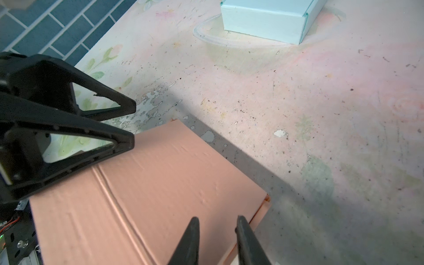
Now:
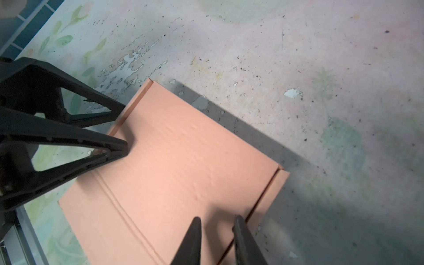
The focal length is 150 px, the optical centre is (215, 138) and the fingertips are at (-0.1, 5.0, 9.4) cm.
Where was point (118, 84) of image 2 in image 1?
[141, 116]
